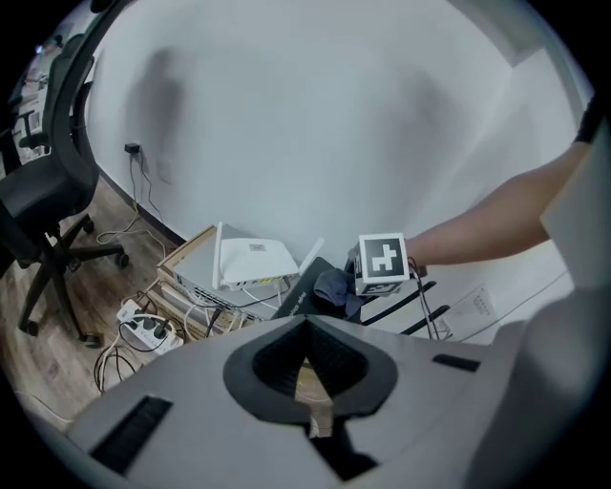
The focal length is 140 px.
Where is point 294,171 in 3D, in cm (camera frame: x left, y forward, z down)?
(2.8, 34.7, -18.8)

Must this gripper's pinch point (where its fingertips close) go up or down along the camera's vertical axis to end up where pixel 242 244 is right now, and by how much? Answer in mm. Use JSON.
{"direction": "up", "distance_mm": 52}

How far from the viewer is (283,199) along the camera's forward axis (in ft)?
1.288

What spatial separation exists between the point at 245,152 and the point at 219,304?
38.1cm

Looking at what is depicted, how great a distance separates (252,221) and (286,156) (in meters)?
0.228

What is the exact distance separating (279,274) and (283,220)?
18.0 cm

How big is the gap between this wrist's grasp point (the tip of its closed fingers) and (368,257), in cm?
10.7

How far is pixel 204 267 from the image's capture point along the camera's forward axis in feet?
0.863

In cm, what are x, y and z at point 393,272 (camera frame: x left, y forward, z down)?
(-11.4, 16.8, 3.7)

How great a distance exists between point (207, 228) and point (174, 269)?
0.228m

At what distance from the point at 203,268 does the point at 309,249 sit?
0.301 m

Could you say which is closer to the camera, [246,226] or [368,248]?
[368,248]

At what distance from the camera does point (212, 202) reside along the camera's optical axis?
0.441 metres

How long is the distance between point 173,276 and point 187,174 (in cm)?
37.1

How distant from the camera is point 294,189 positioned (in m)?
0.372

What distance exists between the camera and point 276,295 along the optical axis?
0.296 metres

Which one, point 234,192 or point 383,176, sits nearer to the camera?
point 383,176

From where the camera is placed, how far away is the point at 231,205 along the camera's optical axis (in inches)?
17.09

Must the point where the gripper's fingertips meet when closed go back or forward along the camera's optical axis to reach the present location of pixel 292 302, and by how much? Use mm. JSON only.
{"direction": "forward", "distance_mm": 150}

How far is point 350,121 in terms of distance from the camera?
25.9 cm

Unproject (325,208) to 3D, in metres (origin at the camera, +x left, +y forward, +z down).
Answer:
(-0.053, 0.384, -0.097)

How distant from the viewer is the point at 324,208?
0.384 meters

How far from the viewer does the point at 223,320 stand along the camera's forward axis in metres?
0.271

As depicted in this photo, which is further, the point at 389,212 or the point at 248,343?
the point at 389,212

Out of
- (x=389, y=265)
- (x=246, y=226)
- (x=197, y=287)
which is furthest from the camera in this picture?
(x=246, y=226)

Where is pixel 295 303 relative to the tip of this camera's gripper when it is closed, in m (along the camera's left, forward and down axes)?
(0.027, 0.151, 0.059)

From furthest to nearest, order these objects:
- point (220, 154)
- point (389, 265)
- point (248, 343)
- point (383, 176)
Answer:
point (220, 154) > point (383, 176) > point (389, 265) > point (248, 343)
